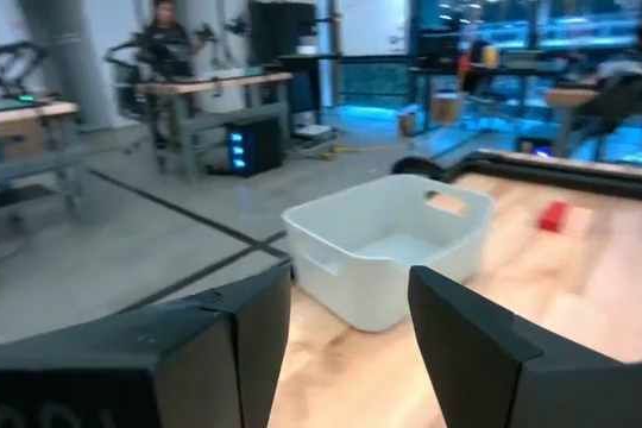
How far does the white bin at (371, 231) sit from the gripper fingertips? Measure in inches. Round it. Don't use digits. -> fifteen inches
